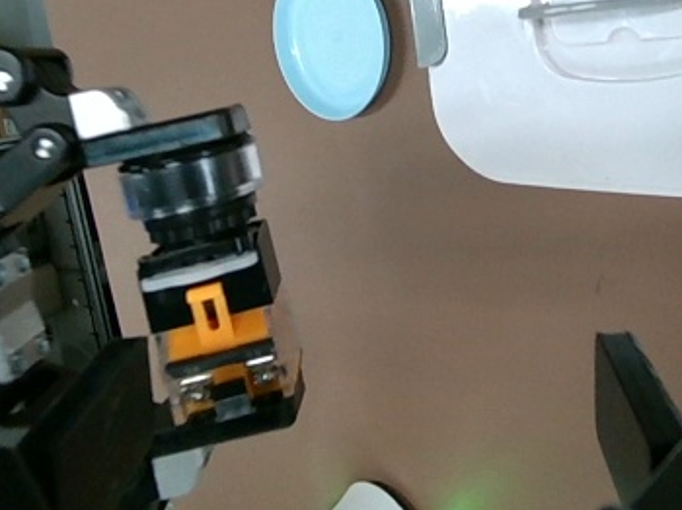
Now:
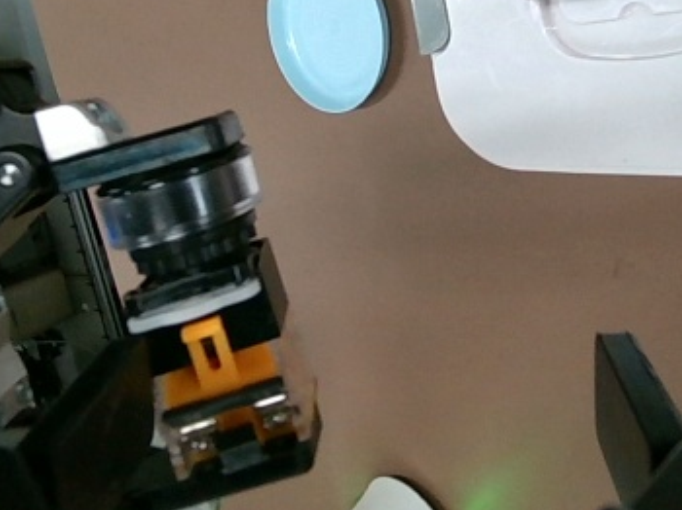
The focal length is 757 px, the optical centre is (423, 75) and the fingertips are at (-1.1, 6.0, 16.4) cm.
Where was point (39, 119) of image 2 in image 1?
[73, 102]
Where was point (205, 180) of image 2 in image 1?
[214, 162]
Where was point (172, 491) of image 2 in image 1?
[170, 436]
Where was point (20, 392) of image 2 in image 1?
[38, 344]
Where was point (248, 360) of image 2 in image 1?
[243, 323]
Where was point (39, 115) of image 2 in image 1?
[72, 98]
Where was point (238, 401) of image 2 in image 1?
[233, 358]
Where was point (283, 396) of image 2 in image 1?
[272, 356]
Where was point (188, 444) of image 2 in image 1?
[186, 395]
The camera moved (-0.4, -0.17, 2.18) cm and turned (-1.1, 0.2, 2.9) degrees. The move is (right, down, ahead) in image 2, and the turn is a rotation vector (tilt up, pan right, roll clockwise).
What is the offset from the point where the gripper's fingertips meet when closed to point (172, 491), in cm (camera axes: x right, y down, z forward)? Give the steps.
Same point in image 1: (170, 436)
Lens distortion: small
With the camera's turn undone = (170, 436) rotated by (1.1, -0.2, -2.9) degrees = (187, 431)
Parallax in y = 431 − 491 = -60 px
Pixels from centre = 431 − 75 = 356 px
Depth = (focal length × move down − pixels from centre × move ahead) / parallax = (757 × (-0.17) − 356 × 2.18) / (-60) = (-128.69 − 776.08) / (-60) = -904.77 / (-60) = 15.1 cm
Right of the camera = (x − centre x) × depth / focal length = (172 − 423) × 15.1 / 757 = -5.0 cm
Down from the camera = (y − centre y) × depth / focal length = (491 − 75) × 15.1 / 757 = 8.3 cm
Offset = (right, down, depth) − fingertips = (-5.0, 8.3, 15.1) − (-1.1, 6.0, 16.4) = (-3.9, 2.3, -1.3) cm
Between the fingers? no
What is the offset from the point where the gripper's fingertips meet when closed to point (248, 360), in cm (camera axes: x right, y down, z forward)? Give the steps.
Same point in image 1: (243, 323)
Lens distortion: small
With the camera's turn undone = (243, 323) rotated by (1.1, -0.2, -2.9) degrees = (254, 316)
Parallax in y = 316 − 360 = -44 px
Pixels from centre = 316 − 75 = 241 px
Depth = (focal length × move down − pixels from centre × move ahead) / parallax = (757 × (-0.17) − 241 × 2.18) / (-44) = (-128.69 − 525.38) / (-44) = -654.07 / (-44) = 14.9 cm
Right of the camera = (x − centre x) × depth / focal length = (248 − 423) × 14.9 / 757 = -3.4 cm
Down from the camera = (y − centre y) × depth / focal length = (360 − 75) × 14.9 / 757 = 5.6 cm
Offset = (right, down, depth) − fingertips = (-3.4, 5.6, 14.9) − (-1.1, 6.0, 16.4) = (-2.3, -0.4, -1.5) cm
Between the fingers? maybe
